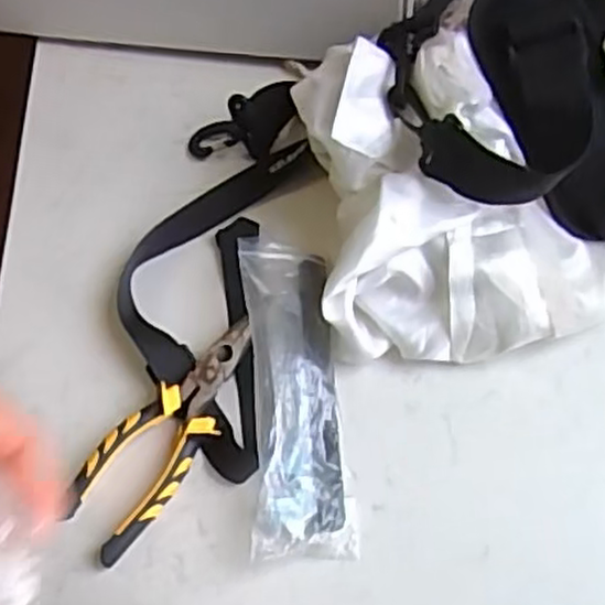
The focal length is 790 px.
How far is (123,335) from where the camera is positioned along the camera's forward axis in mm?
564

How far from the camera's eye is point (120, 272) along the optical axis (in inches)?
23.20

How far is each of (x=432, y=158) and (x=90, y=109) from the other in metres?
0.301

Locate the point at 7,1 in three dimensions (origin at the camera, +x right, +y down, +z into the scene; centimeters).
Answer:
(-23.4, -23.8, 65.5)

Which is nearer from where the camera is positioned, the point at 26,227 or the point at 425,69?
the point at 425,69

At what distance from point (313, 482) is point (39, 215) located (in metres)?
0.301

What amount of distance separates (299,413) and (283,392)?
17mm

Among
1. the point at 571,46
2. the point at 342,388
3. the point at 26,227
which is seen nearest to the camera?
the point at 571,46

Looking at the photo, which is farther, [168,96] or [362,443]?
[168,96]

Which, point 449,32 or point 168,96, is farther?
point 168,96

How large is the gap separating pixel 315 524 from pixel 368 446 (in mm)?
66

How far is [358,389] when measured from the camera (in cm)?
53.6

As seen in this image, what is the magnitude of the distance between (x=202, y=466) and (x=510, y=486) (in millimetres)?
202

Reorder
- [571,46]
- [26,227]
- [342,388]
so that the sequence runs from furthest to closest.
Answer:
[26,227] > [342,388] > [571,46]

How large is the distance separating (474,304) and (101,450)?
0.258 meters

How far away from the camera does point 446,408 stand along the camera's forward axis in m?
0.526

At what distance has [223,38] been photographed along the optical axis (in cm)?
65.4

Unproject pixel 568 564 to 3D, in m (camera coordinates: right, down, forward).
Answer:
(0.165, 0.163, 0.476)

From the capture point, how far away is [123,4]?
2.087ft

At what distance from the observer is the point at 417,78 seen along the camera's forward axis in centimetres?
51.3

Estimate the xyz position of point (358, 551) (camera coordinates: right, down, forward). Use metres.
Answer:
(0.035, 0.157, 0.485)

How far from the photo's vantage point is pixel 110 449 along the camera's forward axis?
0.502 metres

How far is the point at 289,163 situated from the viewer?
0.611 meters
